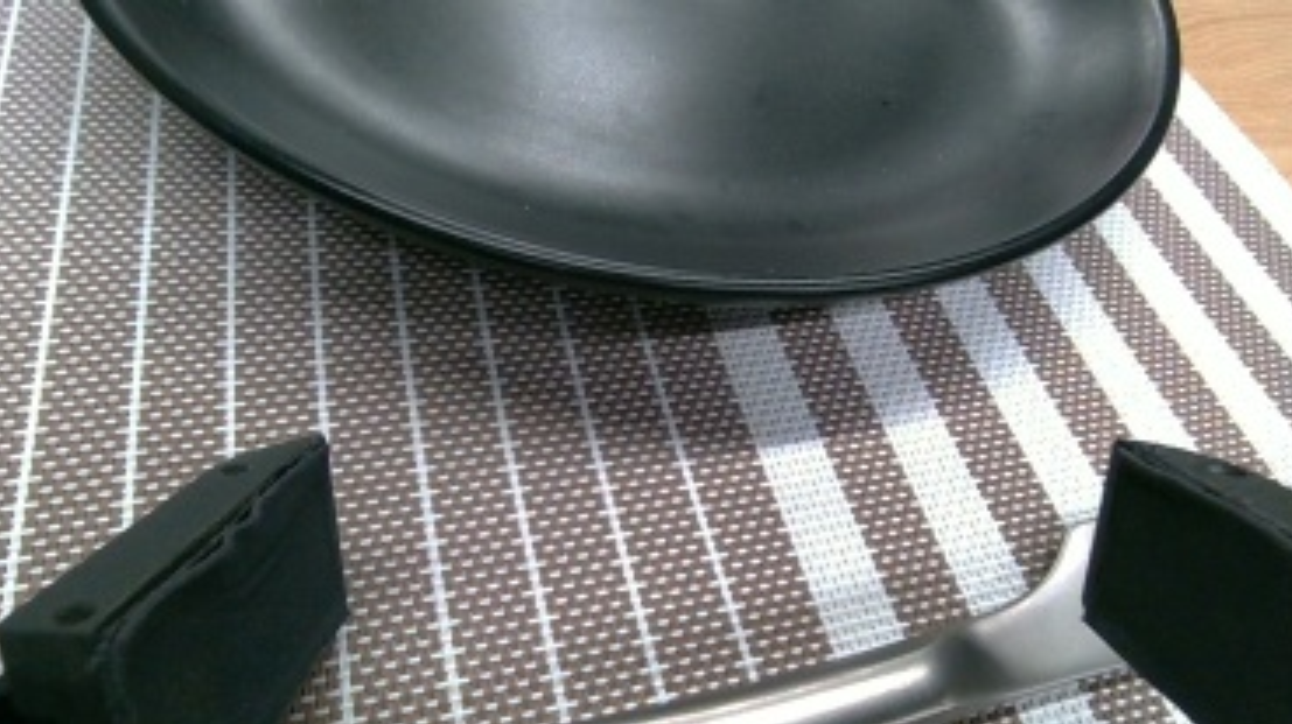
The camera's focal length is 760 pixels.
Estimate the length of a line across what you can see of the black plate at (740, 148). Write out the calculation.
Actual span ≈ 14.4 cm
Edges: (239, 150), (1153, 150)
Apparent span = 1153 - 239 = 914 px
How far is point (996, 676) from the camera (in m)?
0.10
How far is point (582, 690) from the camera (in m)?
0.10
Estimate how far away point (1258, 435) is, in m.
0.14
